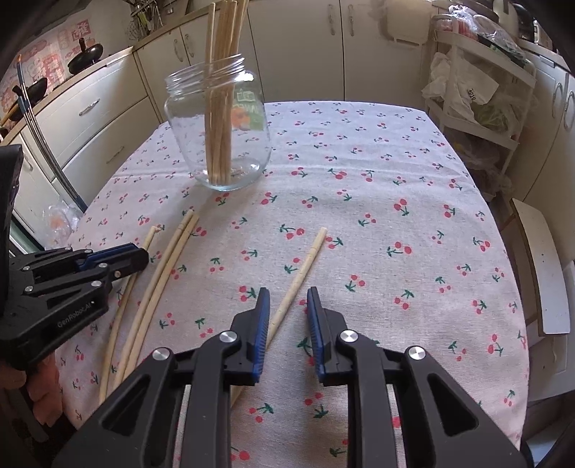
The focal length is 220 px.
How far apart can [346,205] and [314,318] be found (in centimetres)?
10.6

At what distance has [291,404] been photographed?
3.68 inches

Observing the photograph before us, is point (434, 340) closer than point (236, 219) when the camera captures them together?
Yes

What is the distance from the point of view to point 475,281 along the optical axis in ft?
0.375

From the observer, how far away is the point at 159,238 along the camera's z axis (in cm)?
17.8

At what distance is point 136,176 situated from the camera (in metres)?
0.254

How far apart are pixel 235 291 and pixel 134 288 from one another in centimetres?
9.3

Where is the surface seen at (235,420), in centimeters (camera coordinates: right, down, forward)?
(-2.9, 9.8, 8.9)

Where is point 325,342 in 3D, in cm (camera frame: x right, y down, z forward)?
(1.4, 3.8, 7.7)

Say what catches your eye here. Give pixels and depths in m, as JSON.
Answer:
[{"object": "single chopstick", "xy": [306, 263], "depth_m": 0.147}]

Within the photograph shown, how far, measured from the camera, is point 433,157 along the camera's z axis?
0.657ft

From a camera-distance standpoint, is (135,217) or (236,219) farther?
(135,217)

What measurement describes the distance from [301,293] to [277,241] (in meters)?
0.045

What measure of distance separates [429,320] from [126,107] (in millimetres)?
1479

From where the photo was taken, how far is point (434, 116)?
0.567m

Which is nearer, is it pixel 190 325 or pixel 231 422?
pixel 231 422

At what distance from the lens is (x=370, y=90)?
706 millimetres

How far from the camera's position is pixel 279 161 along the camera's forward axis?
221 millimetres
